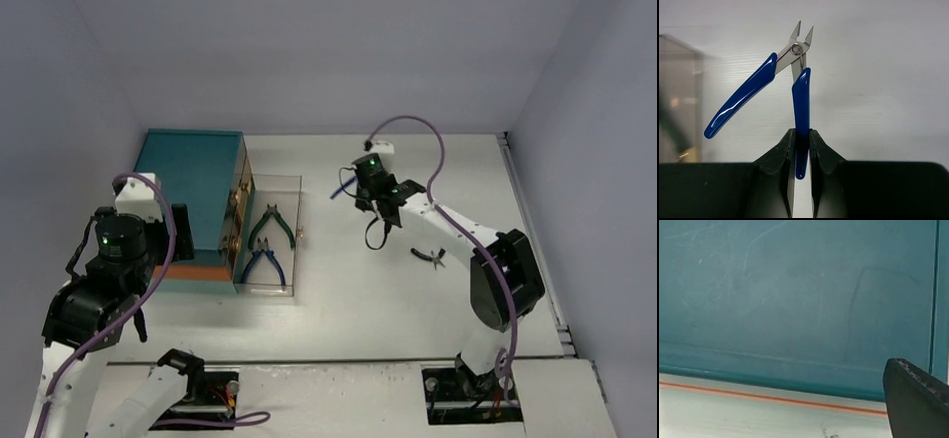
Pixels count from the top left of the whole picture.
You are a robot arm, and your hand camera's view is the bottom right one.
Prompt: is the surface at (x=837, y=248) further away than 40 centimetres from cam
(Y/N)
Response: N

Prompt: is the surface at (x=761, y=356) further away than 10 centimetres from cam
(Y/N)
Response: Y

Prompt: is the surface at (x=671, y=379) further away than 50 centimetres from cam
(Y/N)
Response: N

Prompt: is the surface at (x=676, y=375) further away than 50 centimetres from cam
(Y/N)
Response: N

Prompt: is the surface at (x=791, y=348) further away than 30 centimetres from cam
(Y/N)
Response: N

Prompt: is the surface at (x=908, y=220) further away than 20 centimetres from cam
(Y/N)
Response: Y

